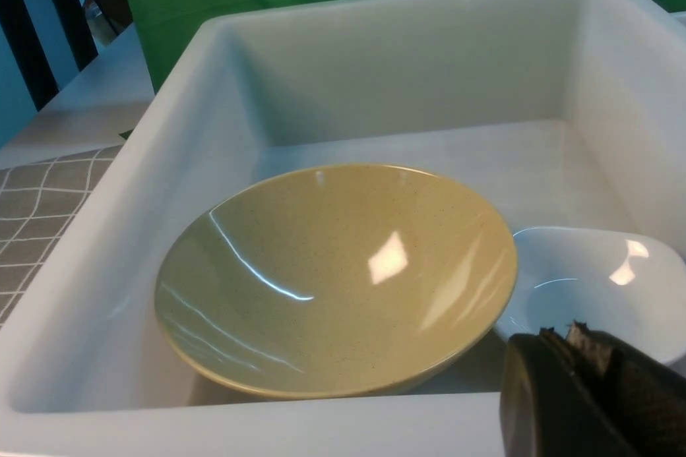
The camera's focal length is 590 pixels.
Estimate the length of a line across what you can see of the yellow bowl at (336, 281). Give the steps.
Physical size ≈ 21.2 cm
Edge pixels: (154, 294), (516, 268)
Apparent size = sqrt((516 - 154)^2 + (294 - 268)^2) = 363 px
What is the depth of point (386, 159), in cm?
62.2
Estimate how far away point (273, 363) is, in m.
0.380
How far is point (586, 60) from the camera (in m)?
0.572
